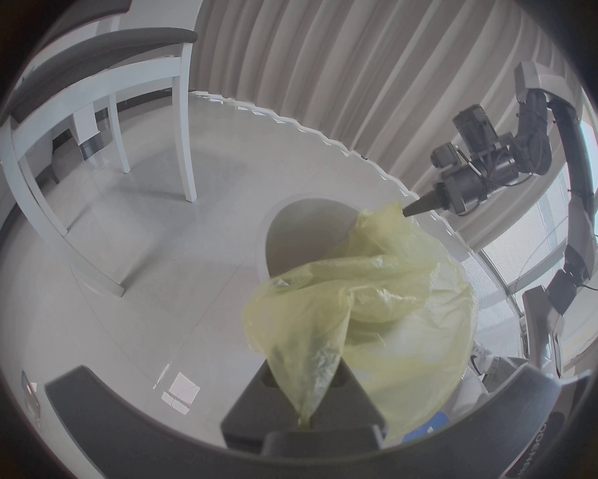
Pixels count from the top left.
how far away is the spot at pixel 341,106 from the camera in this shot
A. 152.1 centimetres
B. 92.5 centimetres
B
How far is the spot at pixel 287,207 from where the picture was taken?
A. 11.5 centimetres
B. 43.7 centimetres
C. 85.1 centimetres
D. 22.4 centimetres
D
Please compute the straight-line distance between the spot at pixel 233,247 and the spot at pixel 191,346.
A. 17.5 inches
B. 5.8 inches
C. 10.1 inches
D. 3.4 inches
C
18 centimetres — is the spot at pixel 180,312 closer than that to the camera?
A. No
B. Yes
A
